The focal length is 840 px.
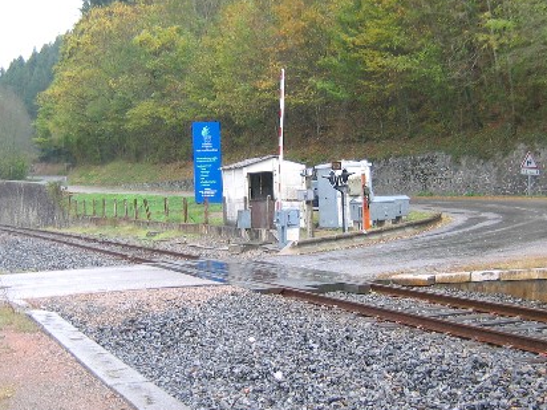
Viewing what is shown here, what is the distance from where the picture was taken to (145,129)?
74523mm

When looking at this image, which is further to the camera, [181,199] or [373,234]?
[181,199]

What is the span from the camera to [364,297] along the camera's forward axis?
46.7 feet

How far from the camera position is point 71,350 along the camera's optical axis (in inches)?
379

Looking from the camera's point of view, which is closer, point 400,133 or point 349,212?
point 349,212

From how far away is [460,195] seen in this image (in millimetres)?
42134

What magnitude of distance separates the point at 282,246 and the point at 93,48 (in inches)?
2321

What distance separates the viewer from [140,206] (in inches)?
1795

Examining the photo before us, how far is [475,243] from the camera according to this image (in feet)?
69.2

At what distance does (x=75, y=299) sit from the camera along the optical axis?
15403 mm

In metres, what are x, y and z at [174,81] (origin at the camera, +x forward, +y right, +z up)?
(63.34, -7.47, 9.32)

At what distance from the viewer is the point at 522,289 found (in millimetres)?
13750

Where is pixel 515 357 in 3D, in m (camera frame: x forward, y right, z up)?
(8.70, 2.48, -1.56)

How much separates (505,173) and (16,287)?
28172 millimetres

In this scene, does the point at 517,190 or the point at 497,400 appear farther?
the point at 517,190

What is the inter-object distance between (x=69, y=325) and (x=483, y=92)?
117 feet

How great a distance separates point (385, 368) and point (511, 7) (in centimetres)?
3227

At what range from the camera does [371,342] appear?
32.2 feet

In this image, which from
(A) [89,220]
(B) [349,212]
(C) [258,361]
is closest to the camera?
(C) [258,361]

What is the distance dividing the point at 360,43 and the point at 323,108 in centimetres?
1173

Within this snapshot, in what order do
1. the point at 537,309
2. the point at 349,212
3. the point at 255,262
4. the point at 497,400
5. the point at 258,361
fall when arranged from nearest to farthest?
the point at 497,400, the point at 258,361, the point at 537,309, the point at 255,262, the point at 349,212

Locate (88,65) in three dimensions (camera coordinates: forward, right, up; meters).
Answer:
(77.85, -17.20, 12.94)

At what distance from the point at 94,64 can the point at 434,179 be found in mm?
42839
